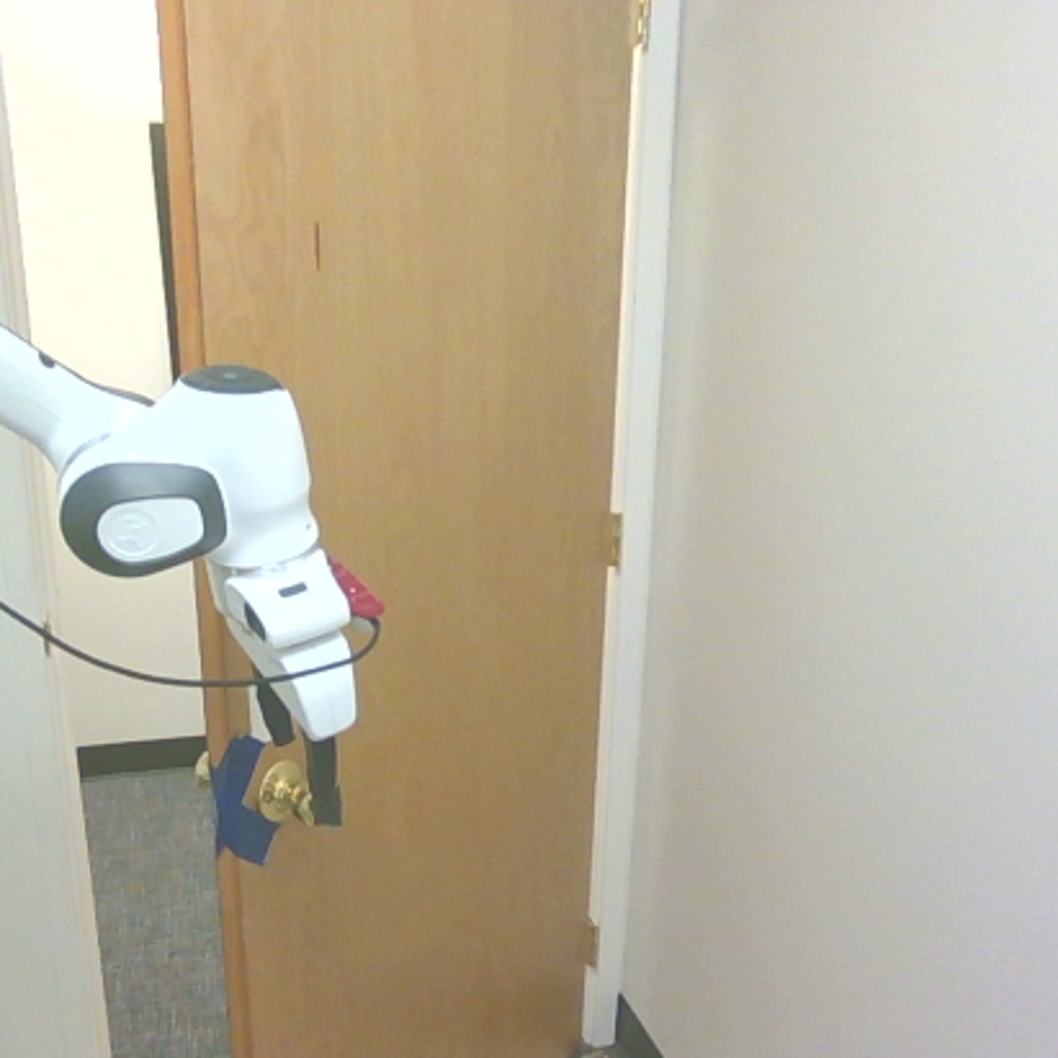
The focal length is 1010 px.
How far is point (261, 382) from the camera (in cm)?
67.9
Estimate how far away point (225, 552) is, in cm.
71.9
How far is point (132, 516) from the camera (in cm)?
66.1
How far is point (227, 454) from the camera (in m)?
0.677
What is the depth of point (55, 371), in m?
0.731
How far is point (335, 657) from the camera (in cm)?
72.0
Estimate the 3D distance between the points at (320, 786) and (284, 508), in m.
0.244
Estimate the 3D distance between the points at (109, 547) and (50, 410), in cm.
14.0
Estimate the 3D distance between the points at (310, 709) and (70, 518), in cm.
20.9
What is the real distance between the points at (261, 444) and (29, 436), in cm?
19.1
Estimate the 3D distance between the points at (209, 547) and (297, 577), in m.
0.072
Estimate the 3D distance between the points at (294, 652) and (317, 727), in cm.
5.9
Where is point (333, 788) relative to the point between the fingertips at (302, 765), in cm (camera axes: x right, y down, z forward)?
2.9, 1.3, -3.8
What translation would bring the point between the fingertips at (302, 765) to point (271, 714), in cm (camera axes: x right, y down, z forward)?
-2.8, -4.3, 1.0
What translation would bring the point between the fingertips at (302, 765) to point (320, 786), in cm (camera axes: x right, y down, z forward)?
1.9, 1.0, -4.8
